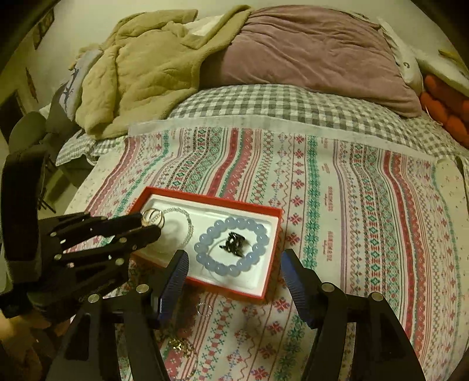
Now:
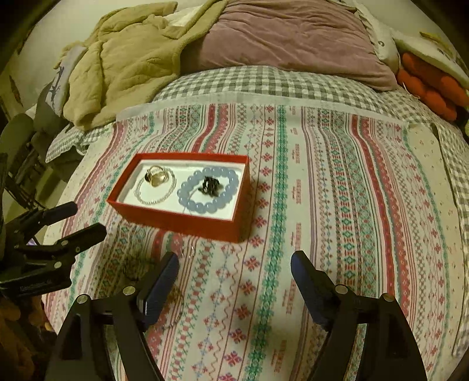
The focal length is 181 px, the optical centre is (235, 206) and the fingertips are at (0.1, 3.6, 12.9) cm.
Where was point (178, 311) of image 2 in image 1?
[191, 368]
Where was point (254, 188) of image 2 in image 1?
[282, 239]
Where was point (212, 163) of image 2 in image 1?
[236, 212]
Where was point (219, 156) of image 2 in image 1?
[245, 205]
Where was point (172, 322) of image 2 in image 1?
[184, 376]
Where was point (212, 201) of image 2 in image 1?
[236, 263]
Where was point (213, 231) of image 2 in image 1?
[235, 296]
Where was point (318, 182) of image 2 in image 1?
[351, 235]
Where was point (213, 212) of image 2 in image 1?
[236, 275]
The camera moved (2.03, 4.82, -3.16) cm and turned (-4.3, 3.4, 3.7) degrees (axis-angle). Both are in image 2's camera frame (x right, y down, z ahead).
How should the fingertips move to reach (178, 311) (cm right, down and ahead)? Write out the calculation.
Match in image 1: (191, 368)
Lens distortion: too large to triangulate
Depth ≈ 17.7 cm
Right of the camera ≈ -6.5 cm
Down from the camera ≈ 12.2 cm
Offset = (right, down, depth) - fingertips = (-6.5, 12.2, 17.7) - (0.1, 3.6, 12.9) = (-6.6, 8.6, 4.8) cm
Would closing now pinch that exact spot? no
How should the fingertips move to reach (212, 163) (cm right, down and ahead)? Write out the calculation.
Match in image 1: (236, 212)
Lens distortion: small
Corrected for the turn = (236, 212) rotated by (4.3, -3.4, -3.7) degrees = (225, 199)
Shift in y = 199 - 163 = 36 px
Pixels from centre = 199 - 206 = -7 px
Depth = (focal length · move down - pixels from centre · move ahead) / shift = (181 · 4.82 - (-7) · (-3.16)) / 36 = (872.42 - 22.12) / 36 = 850.3 / 36 = 23.6 cm
Right of the camera = (x - centre x) · depth / focal length = (212 - 235) · 23.6 / 181 = -3.0 cm
Down from the camera = (y - centre y) · depth / focal length = (163 - 206) · 23.6 / 181 = -5.6 cm
Offset = (right, down, depth) - fingertips = (-3.0, -5.6, 23.6) - (0.1, 3.6, 12.9) = (-3.1, -9.2, 10.7) cm
Would closing now pinch that exact spot? no
